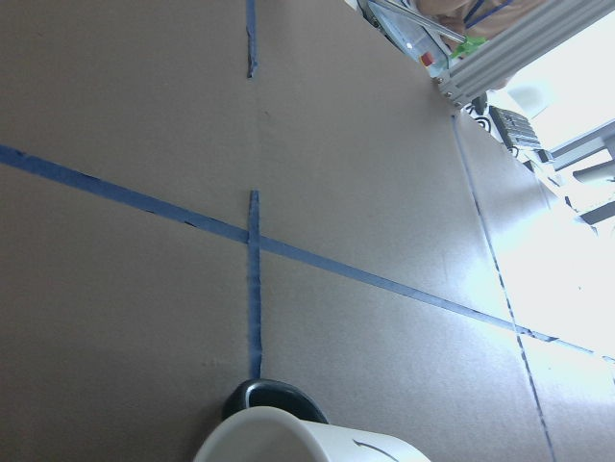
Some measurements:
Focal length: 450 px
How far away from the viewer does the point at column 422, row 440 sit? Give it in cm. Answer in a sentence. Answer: In camera coordinates, the point at column 422, row 440 has a depth of 33.2 cm.
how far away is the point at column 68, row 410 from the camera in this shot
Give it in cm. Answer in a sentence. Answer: From where the picture was taken, the point at column 68, row 410 is about 18.1 cm away.
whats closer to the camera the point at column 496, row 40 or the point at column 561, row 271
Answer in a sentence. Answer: Of the point at column 496, row 40 and the point at column 561, row 271, the shallower in depth is the point at column 496, row 40.
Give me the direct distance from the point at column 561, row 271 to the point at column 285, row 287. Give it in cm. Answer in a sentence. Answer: The segment joining the point at column 561, row 271 and the point at column 285, row 287 has a length of 68.8 cm.
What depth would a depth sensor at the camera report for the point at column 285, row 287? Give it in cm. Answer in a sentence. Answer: The camera depth at the point at column 285, row 287 is 29.5 cm.
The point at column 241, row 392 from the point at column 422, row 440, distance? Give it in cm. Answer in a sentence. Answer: The point at column 241, row 392 and the point at column 422, row 440 sit about 17.6 cm from each other.
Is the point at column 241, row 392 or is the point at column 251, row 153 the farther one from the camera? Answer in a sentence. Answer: When the point at column 241, row 392 and the point at column 251, row 153 are compared by camera distance, the farther is the point at column 251, row 153.
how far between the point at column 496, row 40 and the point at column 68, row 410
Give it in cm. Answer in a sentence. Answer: The distance from the point at column 496, row 40 to the point at column 68, row 410 is 68.3 cm.
